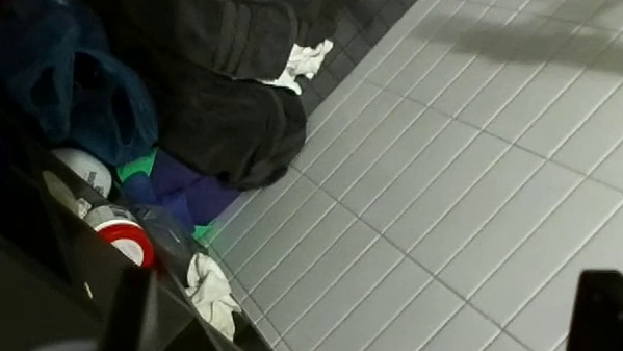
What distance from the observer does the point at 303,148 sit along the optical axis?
1626 millimetres

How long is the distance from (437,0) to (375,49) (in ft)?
0.525

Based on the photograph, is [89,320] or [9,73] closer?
[89,320]

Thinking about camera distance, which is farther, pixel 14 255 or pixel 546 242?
pixel 546 242

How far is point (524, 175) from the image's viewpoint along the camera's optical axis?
3.844ft

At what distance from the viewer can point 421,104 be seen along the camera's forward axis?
1.457 m

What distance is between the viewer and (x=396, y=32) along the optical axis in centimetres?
169.7

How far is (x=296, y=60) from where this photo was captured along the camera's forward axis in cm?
159.3

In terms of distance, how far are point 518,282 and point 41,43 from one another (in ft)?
2.584

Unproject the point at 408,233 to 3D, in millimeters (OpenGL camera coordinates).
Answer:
(152, -94, -1242)

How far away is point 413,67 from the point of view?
5.136 ft

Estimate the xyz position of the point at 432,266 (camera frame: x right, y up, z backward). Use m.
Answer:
(0.178, -0.136, -1.163)

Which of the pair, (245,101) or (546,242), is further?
(245,101)

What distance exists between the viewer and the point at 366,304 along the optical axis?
118.8 centimetres

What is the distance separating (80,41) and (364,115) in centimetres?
60.7

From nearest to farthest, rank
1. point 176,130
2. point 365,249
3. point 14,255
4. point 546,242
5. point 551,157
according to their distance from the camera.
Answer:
point 14,255
point 546,242
point 551,157
point 365,249
point 176,130

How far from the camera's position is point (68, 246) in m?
0.687

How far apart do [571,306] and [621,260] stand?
81 millimetres

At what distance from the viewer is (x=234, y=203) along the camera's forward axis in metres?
1.655

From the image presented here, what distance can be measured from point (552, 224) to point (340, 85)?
2.391 ft

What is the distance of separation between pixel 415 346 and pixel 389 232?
0.246m

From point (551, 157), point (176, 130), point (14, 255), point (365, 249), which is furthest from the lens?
point (176, 130)

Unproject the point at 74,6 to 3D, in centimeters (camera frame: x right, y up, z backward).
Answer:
(-41.4, 29.5, -130.7)
